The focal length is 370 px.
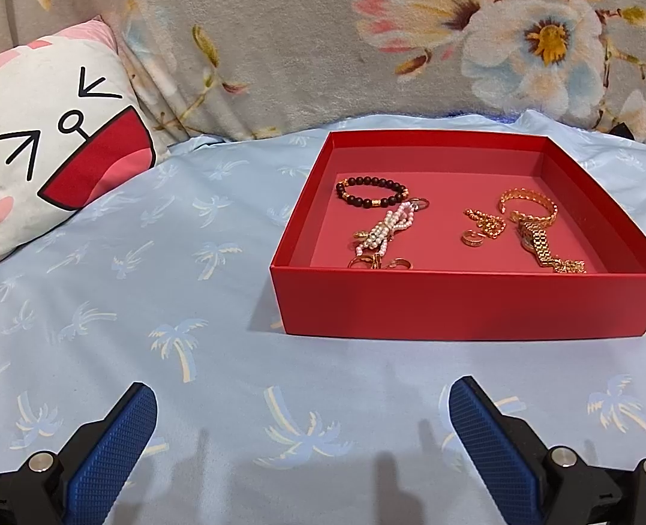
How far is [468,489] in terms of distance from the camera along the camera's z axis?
12.3cm

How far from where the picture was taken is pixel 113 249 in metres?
0.321

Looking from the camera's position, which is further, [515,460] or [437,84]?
[437,84]

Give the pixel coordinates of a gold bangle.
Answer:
(531,204)

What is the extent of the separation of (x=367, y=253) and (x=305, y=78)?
0.333 meters

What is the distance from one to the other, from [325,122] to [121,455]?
0.521 meters

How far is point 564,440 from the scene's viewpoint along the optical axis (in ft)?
0.432

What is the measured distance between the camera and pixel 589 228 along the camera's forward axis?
25.1 centimetres

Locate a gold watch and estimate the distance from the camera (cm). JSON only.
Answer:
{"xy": [537, 240], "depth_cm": 24.8}

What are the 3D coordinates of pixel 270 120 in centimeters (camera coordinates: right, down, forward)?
(-7.7, -21.6, 52.5)

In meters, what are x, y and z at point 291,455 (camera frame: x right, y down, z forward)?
(-0.013, 0.085, 0.147)

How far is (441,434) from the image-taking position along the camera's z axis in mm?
149

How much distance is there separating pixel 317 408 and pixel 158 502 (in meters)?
0.089

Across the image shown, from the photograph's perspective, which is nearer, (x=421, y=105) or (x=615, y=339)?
(x=615, y=339)

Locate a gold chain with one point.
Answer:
[486, 225]

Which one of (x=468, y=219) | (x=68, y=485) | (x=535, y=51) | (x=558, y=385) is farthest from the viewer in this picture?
(x=535, y=51)

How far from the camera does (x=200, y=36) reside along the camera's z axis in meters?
0.438

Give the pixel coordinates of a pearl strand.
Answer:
(387, 232)

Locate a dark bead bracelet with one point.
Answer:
[369,190]

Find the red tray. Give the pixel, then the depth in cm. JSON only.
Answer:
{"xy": [474, 306], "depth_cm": 17.6}

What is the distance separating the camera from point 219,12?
409mm

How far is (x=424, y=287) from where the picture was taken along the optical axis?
0.572 feet

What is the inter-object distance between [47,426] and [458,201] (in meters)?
0.365
